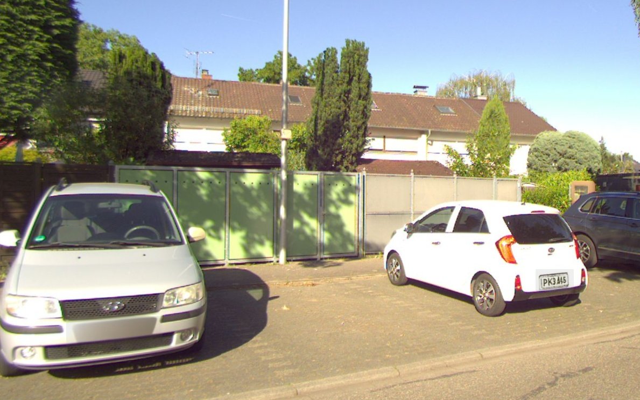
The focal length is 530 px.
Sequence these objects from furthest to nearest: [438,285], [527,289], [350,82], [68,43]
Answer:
[68,43]
[350,82]
[438,285]
[527,289]

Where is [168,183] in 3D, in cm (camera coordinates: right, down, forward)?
(-282, -31, 1043)

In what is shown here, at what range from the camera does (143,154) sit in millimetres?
12924

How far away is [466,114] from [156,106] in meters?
26.7

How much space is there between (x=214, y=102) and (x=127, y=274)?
1070 inches

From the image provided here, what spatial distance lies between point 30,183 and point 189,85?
2454cm

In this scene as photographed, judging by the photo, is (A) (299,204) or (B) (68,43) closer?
(A) (299,204)

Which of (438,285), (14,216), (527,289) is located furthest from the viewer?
(14,216)

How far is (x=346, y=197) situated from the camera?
11995mm

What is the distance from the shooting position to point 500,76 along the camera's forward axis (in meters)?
44.8

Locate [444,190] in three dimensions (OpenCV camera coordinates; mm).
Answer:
(3164, -230, 13188)

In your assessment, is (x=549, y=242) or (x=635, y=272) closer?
(x=549, y=242)

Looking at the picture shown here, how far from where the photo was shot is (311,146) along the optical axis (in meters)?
13.4

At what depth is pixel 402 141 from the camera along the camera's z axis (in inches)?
1284

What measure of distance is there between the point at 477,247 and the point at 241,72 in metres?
54.6

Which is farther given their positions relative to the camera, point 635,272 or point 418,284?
point 635,272

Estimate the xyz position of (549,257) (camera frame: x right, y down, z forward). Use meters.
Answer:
(3.06, 0.74, 6.81)

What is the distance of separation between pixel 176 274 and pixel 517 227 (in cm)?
416

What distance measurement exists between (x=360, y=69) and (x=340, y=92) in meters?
0.95

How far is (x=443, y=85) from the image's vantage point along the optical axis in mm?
45300

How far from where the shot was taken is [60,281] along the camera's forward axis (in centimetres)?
497

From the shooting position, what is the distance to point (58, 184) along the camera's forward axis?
9.74 m

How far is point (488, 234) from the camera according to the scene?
7.03 meters
